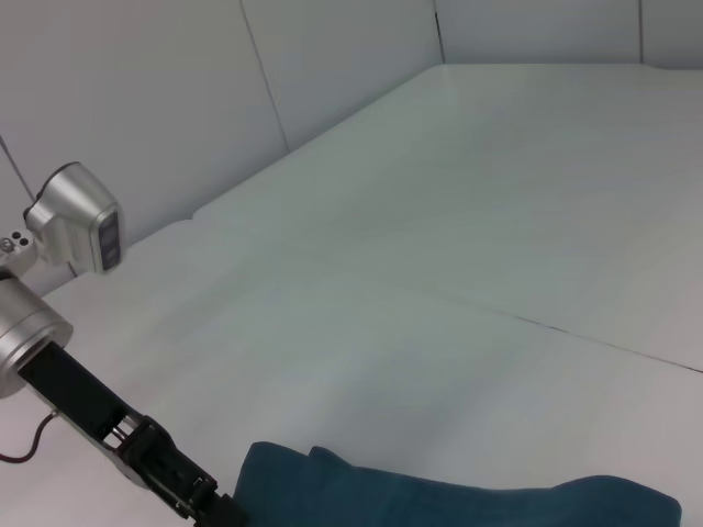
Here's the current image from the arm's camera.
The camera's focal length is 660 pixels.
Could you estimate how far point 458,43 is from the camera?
1242 millimeters
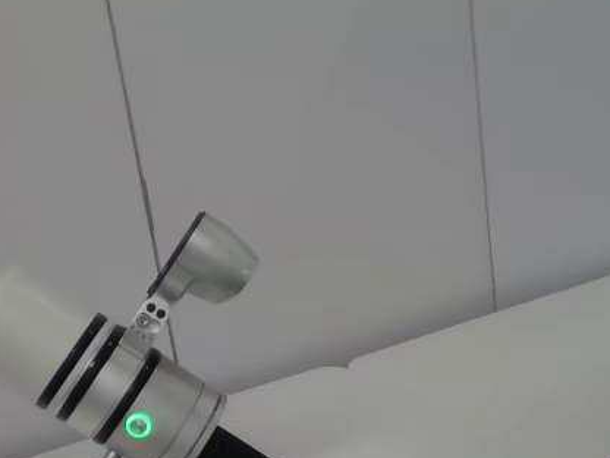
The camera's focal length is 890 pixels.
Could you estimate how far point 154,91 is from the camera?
840 millimeters
